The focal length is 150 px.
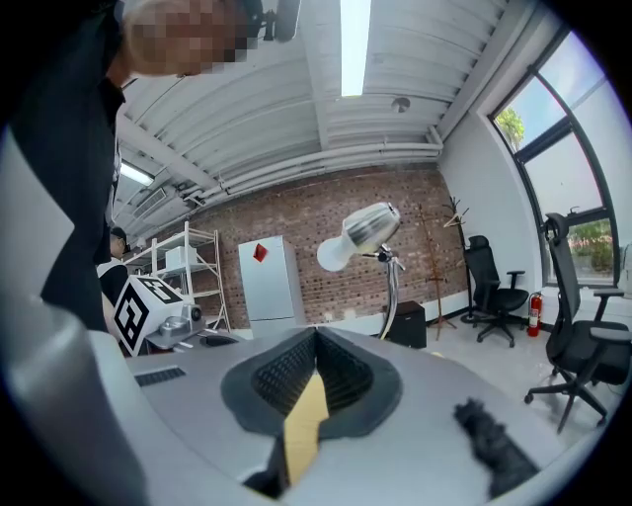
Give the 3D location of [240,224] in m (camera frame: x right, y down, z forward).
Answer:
(-1.284, -0.478, 2.220)

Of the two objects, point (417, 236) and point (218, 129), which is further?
point (417, 236)

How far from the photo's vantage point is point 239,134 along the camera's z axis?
1467 millimetres

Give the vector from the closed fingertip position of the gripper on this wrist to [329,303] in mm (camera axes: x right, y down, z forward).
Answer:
(140, 631, 1881)

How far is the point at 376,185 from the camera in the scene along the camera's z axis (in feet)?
6.729

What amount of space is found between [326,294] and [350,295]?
325 millimetres

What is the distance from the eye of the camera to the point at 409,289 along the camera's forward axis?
74.19 inches

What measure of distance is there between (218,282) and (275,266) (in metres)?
1.342

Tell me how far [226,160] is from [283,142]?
0.914 meters

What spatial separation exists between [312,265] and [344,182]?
4.366 feet

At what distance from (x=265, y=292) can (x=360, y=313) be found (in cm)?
129.8

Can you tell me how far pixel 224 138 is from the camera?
1446mm

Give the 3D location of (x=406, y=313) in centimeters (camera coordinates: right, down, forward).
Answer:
(92.9, 63.8, 140.3)

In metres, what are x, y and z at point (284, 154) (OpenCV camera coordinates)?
(-0.539, -1.546, 2.023)

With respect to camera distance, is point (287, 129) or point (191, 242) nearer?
point (287, 129)

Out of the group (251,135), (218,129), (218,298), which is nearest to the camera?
(218,129)

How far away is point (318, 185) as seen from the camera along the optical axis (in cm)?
214.4

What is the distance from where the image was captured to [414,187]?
1988 mm

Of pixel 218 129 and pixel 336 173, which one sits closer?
pixel 218 129

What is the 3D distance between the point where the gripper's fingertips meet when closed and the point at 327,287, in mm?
1946

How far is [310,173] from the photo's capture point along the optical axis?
207.9 cm

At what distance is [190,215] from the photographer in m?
2.391

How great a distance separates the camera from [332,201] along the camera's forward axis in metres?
2.096

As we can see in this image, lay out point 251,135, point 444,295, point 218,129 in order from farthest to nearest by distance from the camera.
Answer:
1. point 444,295
2. point 251,135
3. point 218,129

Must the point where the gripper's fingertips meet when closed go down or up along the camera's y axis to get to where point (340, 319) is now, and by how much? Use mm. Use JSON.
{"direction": "down", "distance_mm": 853}

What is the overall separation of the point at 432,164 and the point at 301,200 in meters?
2.348

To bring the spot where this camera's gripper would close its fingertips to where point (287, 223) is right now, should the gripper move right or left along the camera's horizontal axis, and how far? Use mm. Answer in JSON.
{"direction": "left", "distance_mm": 462}
